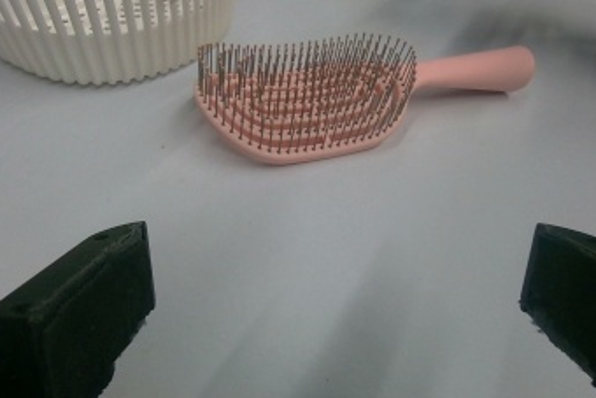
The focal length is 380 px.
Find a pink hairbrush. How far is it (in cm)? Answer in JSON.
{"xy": [302, 100], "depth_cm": 20.9}
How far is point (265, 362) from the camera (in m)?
0.137
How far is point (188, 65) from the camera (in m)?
0.234
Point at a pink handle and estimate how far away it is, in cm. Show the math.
Location: (498, 71)
Endpoints: (474, 53), (474, 88)
Apparent size = 88 - 53 = 35 px
True size ~ 2.3 cm
Distance = focal length * true size / apparent size = 380 * 2.3 / 35 = 25.0 cm
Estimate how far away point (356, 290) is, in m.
0.160
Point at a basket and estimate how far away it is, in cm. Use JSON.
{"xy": [78, 41], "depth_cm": 18.2}
